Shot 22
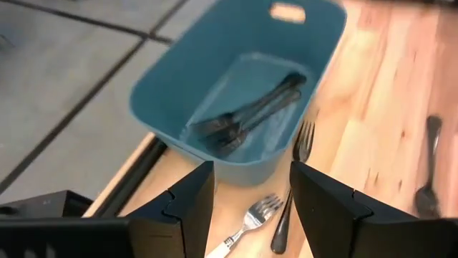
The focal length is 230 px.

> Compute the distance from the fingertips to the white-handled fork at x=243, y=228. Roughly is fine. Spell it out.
Eight inches.
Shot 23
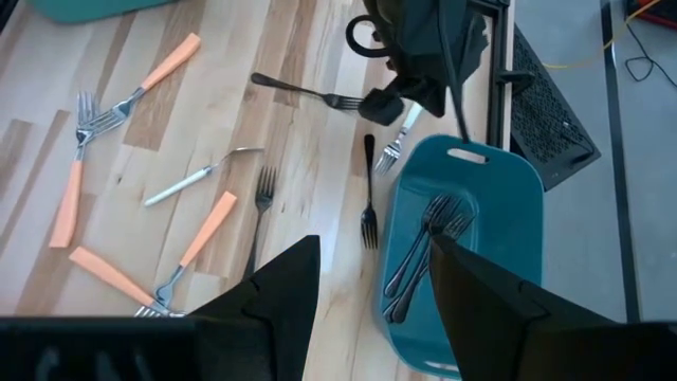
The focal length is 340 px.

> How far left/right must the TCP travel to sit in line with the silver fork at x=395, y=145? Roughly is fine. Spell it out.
Right three inches.
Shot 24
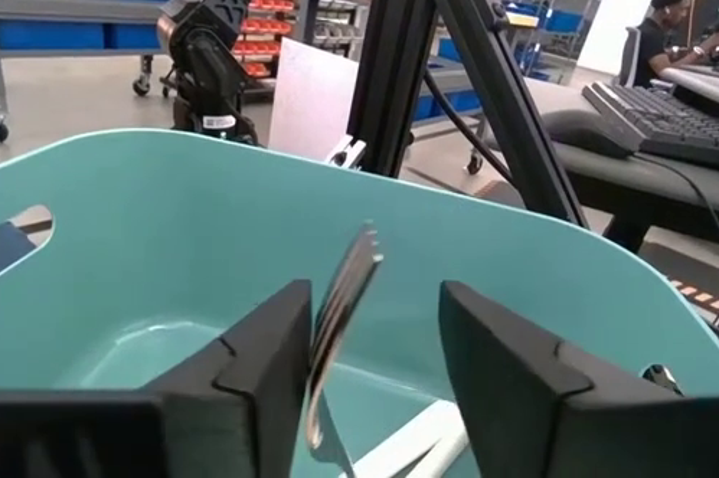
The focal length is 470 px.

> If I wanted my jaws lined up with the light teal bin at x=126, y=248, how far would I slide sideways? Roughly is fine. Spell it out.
Left five inches.
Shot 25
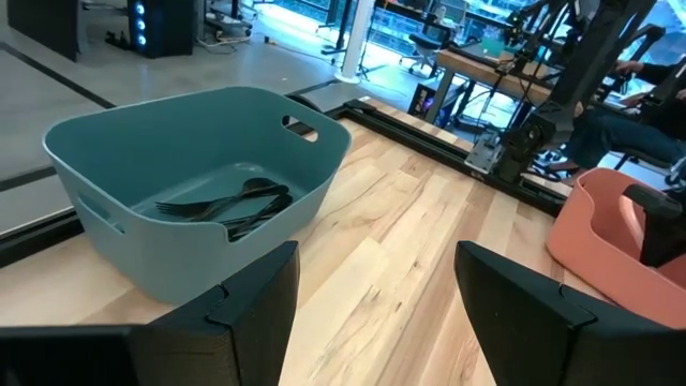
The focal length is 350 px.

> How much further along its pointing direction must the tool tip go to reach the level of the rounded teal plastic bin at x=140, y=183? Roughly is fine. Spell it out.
Eleven inches.
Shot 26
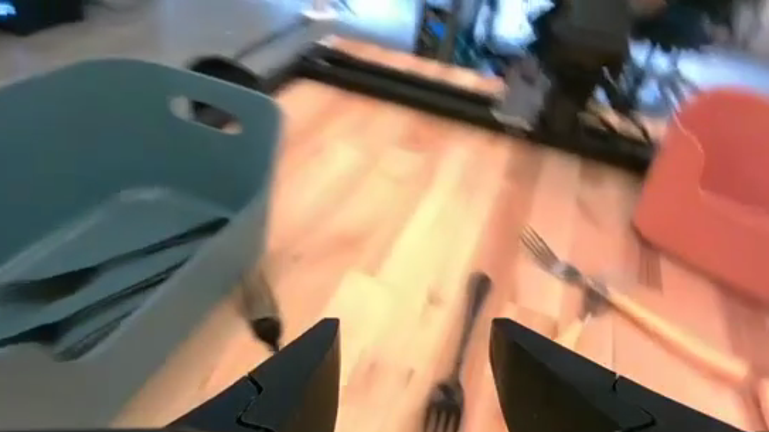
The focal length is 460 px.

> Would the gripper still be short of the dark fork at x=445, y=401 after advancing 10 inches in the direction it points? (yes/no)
No.
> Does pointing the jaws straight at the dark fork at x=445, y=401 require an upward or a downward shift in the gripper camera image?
Down.
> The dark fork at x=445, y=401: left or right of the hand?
Right.
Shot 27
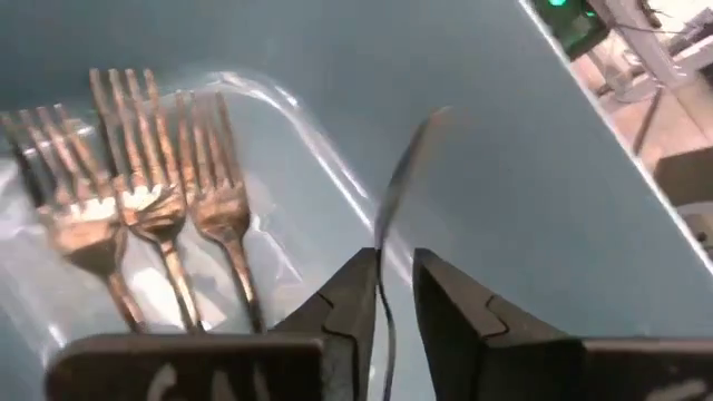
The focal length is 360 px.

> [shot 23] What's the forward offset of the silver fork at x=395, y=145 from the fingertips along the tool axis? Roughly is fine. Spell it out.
Seventeen inches.
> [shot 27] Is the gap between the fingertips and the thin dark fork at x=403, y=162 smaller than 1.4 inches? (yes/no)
No.
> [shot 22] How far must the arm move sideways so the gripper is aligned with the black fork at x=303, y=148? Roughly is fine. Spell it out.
Right three inches.
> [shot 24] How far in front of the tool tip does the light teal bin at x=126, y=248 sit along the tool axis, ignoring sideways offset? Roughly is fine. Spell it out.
Five inches.
